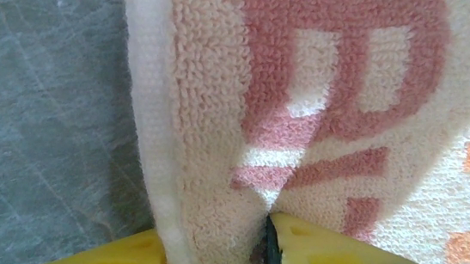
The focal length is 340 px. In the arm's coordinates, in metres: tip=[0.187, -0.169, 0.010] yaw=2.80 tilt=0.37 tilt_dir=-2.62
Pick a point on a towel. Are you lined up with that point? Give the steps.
Towel: at (314, 76)
Where the gripper would land: (220, 232)
Error right in the picture ≈ 0.022 m
Error up in the picture ≈ 0.044 m
Picture right, in the arm's axes = (cos(yaw), sin(yaw)) = (cos(2.80), sin(2.80)) = (-0.942, 0.335)
Picture up, in the arm's axes = (-sin(yaw), cos(yaw)) = (-0.335, -0.942)
Move = error right × picture right + error up × picture up = 0.022 × (-0.942, 0.335) + 0.044 × (-0.335, -0.942) = (-0.035, -0.034) m
Goal = tip + move = (0.187, -0.169) + (-0.035, -0.034) = (0.152, -0.203) m
Length of the move = √((-0.035)² + (-0.034)²) = 0.049 m
Lined up (within 0.02 m)? 0.049 ≥ 0.02, so no
